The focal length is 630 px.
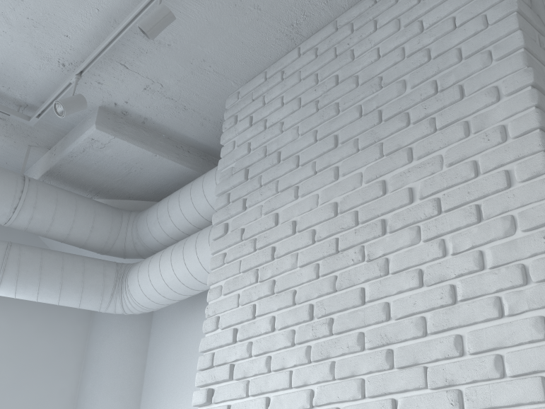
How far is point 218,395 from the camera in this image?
8.33 feet

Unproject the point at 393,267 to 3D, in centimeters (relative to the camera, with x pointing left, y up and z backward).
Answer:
(-39, -21, -203)

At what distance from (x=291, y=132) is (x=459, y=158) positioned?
0.95 m

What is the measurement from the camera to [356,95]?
8.13ft

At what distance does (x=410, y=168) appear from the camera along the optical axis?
83.9 inches

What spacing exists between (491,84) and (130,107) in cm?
215

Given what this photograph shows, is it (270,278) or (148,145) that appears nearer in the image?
(270,278)

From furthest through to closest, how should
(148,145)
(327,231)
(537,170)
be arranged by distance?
1. (148,145)
2. (327,231)
3. (537,170)

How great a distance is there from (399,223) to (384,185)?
183 millimetres

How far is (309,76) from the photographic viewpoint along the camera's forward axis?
2821 mm

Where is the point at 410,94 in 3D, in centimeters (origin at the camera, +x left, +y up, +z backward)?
(-50, 40, -224)

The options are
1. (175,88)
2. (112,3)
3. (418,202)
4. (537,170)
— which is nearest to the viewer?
(537,170)

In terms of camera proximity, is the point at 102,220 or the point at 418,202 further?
the point at 102,220

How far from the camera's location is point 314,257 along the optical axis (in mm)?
2355

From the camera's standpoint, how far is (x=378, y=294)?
6.72 ft

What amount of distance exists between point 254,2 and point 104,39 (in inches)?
30.5

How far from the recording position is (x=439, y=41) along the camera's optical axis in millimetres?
2211

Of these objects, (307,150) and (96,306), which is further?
(96,306)

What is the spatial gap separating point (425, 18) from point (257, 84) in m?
1.06

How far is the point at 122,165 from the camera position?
12.5 ft

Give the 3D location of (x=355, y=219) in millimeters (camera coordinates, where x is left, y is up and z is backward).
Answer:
(-299, -55, -2253)

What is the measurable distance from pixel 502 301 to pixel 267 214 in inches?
48.4

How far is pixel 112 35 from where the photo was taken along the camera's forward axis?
9.44 feet
